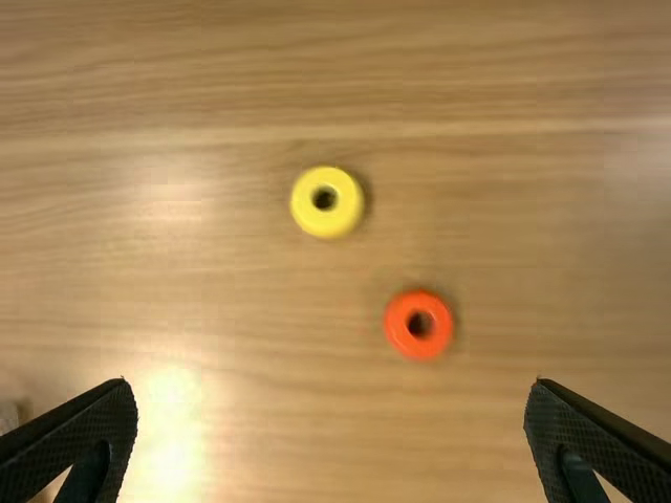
**Need depth of the point at (563, 227) from the camera. Measure in millimetres. No need to be exact. Use a full sentence.**
The range from the camera to the point at (563, 227) is 269 millimeters.

**Estimate the camera's range to the point at (274, 299). Measure in millimetres. No need to be exact. Use a full sentence.**
Seen from the camera, the point at (274, 299) lies at a depth of 278 millimeters.

**Can you tell how far the point at (562, 16) is from the camera in millimetres? No need to be exact. Use a full sentence.**
As far as I can tell, the point at (562, 16) is 291 millimeters from the camera.

**please estimate depth for the point at (482, 184)
Measure in millimetres. No need to be exact. Use a full sentence.**
As far as I can tell, the point at (482, 184) is 278 millimeters from the camera.

**how far away is the point at (459, 71) from the camera in this shot
Measure in millimetres. No need to be exact. Use a full sentence.**
The distance from the camera to the point at (459, 71) is 291 millimeters.

